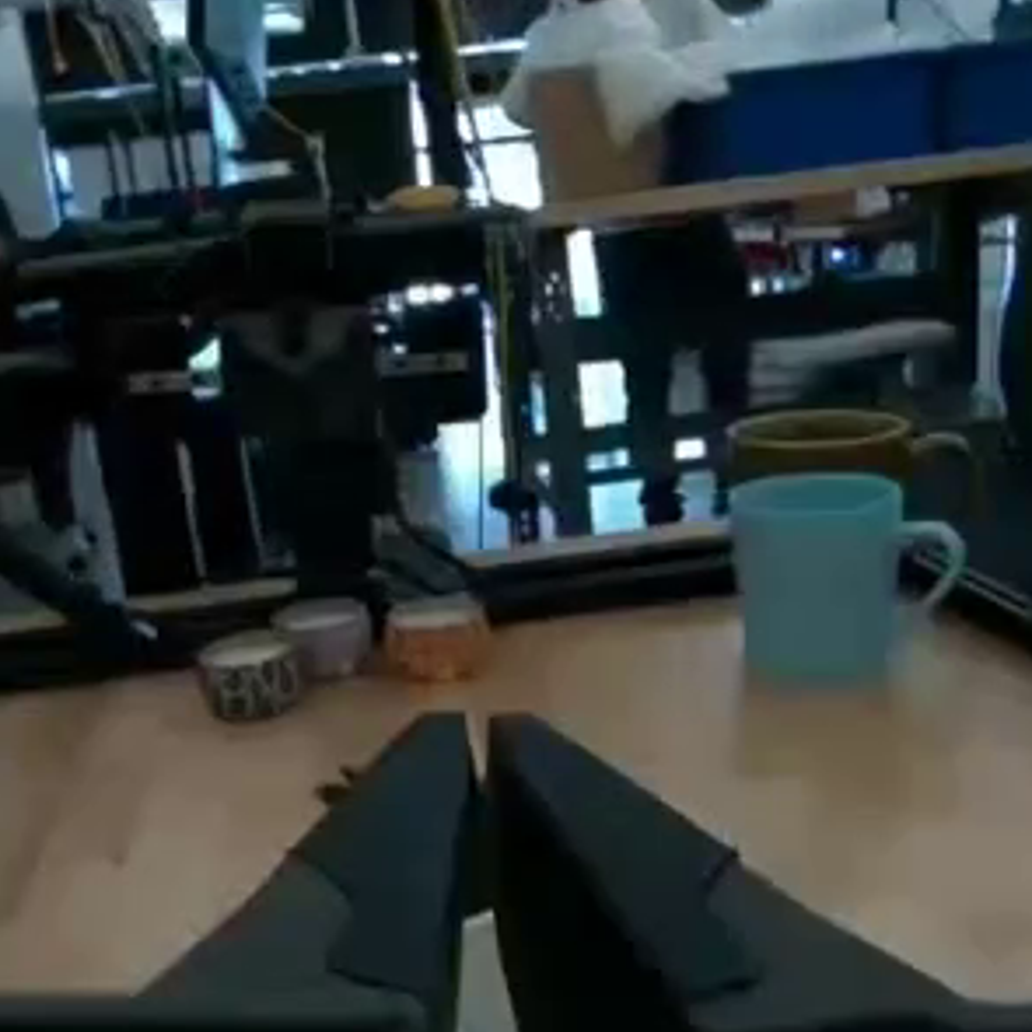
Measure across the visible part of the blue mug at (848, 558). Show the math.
Real size ≈ 11.8 cm
Opposite edges: (848, 474), (848, 683)
Size in the image = 683 - 474 = 209 px
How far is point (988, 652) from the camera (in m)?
0.622
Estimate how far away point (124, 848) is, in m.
0.515
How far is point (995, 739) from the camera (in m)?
0.527
